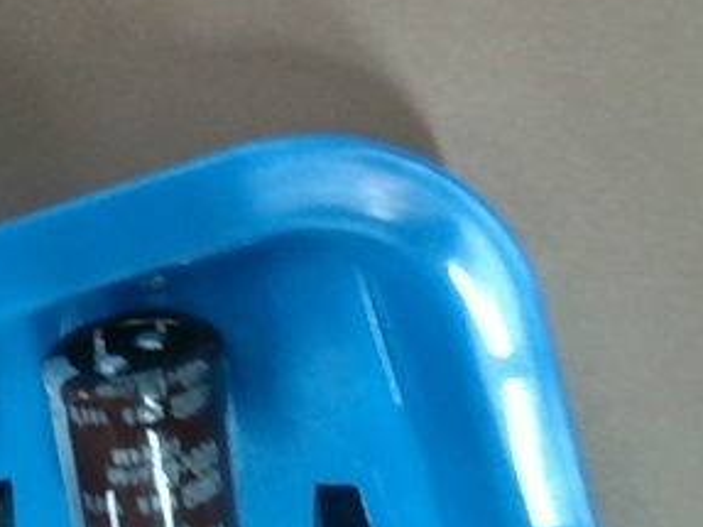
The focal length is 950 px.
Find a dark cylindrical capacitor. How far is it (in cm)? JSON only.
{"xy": [133, 381], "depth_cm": 15.0}
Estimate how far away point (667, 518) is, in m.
0.191
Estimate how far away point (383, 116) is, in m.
0.165
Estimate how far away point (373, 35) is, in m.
0.161
